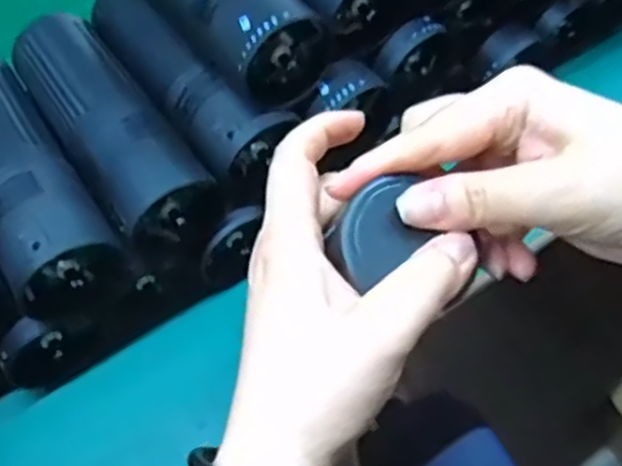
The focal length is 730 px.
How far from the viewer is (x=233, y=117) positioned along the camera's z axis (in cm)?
37.3

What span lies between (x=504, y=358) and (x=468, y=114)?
3.629 feet

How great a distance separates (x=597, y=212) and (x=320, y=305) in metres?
0.101

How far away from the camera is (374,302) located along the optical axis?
0.254 metres

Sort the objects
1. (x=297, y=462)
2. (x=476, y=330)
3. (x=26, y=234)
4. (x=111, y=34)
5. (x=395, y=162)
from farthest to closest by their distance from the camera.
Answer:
(x=476, y=330) > (x=111, y=34) > (x=26, y=234) > (x=395, y=162) > (x=297, y=462)

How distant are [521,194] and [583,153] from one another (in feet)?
0.083

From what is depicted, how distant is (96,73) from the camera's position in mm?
405

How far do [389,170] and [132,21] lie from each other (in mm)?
234

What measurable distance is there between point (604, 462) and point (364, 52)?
92.4 centimetres

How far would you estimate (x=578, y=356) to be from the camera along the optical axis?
4.052 ft

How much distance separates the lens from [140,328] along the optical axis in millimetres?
415

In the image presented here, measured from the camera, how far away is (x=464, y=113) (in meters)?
0.272

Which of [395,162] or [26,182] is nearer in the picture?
[395,162]

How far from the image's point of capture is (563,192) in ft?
0.833

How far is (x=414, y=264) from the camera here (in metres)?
0.258

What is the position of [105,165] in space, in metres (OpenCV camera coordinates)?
(-0.104, -0.034, 0.365)

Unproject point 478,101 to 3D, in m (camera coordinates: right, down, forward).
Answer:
(0.063, -0.050, 0.273)

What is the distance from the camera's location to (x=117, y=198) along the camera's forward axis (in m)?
0.360

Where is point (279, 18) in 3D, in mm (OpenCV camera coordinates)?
(-15, -102, 340)

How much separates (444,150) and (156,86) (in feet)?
0.665

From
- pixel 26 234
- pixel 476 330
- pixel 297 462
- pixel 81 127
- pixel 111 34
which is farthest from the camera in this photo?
pixel 476 330

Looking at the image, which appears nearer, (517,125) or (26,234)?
(517,125)

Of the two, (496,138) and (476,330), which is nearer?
(496,138)
